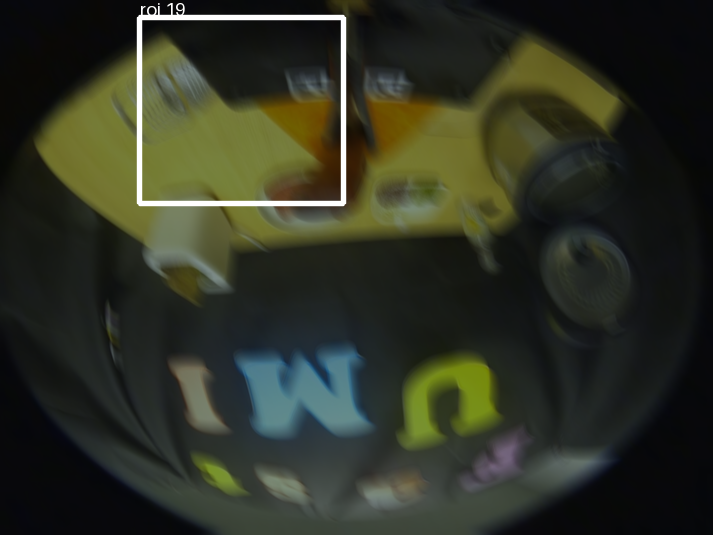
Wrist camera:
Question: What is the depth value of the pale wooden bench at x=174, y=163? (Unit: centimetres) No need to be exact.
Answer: approx. 28 centimetres

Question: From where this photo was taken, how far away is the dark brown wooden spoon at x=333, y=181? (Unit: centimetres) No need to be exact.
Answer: approx. 9 centimetres

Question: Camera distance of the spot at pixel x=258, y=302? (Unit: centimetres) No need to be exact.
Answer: approx. 64 centimetres

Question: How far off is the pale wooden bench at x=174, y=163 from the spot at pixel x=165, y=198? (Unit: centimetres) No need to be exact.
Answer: approx. 10 centimetres

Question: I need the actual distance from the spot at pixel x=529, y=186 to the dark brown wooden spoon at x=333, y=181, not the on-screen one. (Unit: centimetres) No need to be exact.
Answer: approx. 31 centimetres

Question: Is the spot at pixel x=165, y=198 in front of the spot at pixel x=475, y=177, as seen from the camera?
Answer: yes

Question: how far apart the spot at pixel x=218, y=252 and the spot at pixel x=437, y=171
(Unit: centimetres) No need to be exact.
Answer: approx. 49 centimetres

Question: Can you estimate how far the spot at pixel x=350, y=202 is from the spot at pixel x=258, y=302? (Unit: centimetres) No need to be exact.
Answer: approx. 64 centimetres

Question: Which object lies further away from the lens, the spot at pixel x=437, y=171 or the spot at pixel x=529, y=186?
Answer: the spot at pixel x=437, y=171

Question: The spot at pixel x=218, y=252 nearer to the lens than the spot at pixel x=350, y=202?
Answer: no

